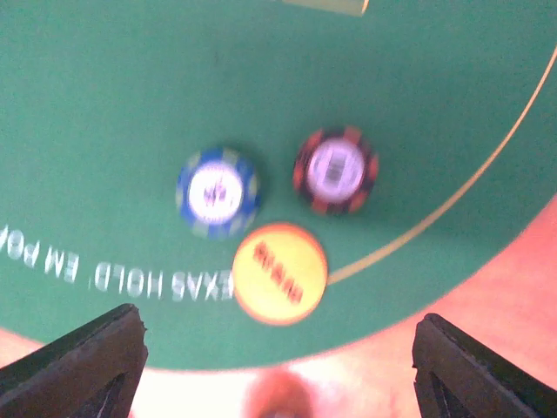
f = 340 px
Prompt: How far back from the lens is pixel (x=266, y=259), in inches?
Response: 6.9

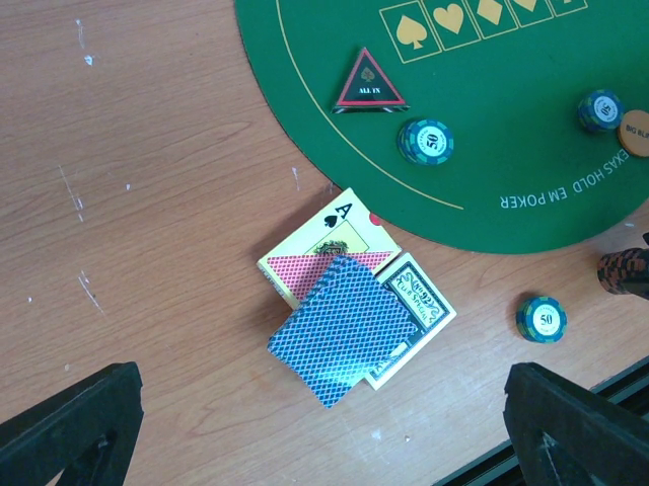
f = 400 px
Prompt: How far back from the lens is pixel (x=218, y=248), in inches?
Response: 12.1

